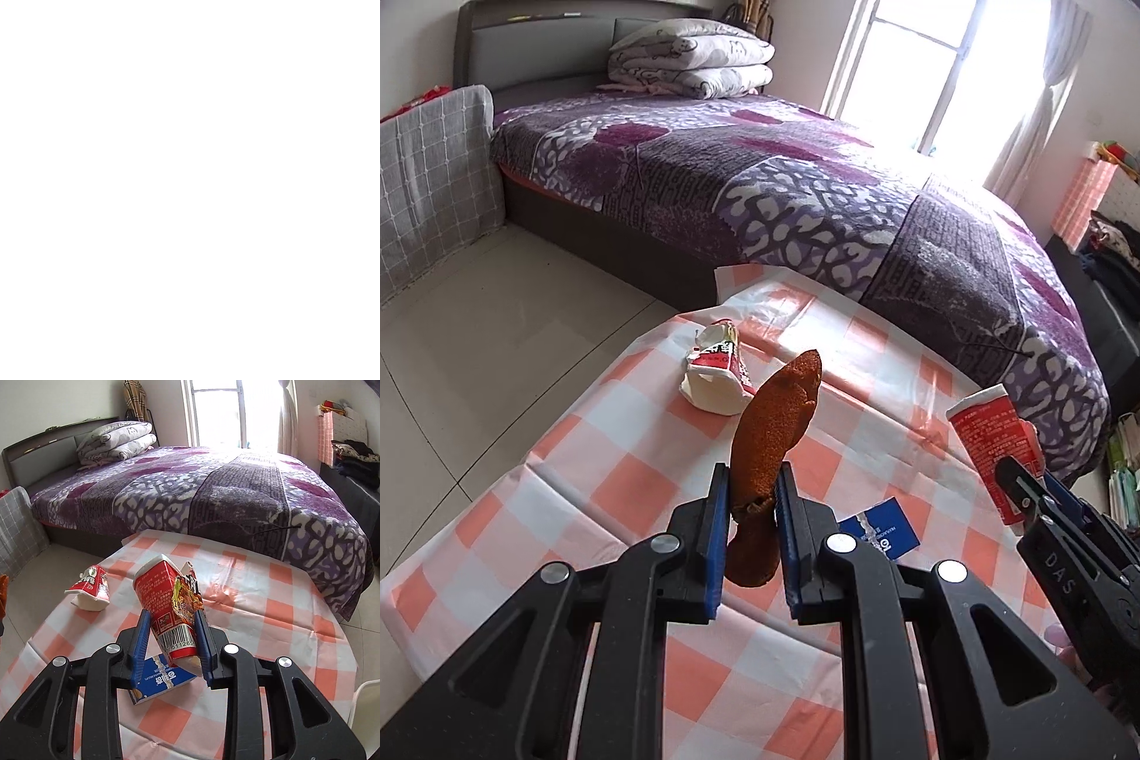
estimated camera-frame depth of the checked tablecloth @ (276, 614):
28.5 cm.
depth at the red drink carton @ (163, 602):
11.8 cm.
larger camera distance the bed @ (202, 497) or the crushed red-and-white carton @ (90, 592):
The bed.
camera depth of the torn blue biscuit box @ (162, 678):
21.0 cm.
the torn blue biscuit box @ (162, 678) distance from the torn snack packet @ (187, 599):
15.9 cm.
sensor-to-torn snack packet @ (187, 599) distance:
11.9 cm.
